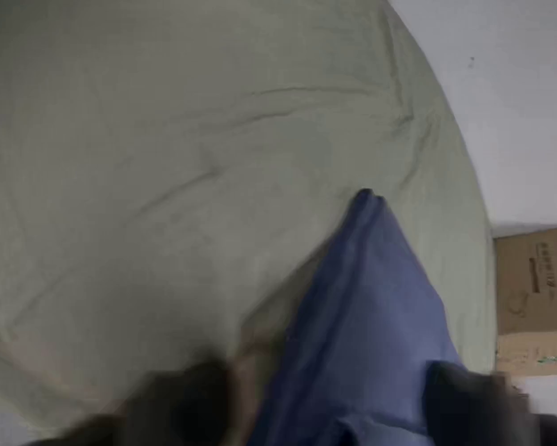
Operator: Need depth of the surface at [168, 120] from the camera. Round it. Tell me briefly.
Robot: The surface at [168, 120] appears at a camera distance of 4 in.
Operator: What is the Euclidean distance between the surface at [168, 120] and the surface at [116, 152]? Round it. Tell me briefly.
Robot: The surface at [168, 120] and the surface at [116, 152] are 1 in apart.
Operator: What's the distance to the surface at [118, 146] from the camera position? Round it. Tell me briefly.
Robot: The surface at [118, 146] lies at roughly 3 in from the camera.
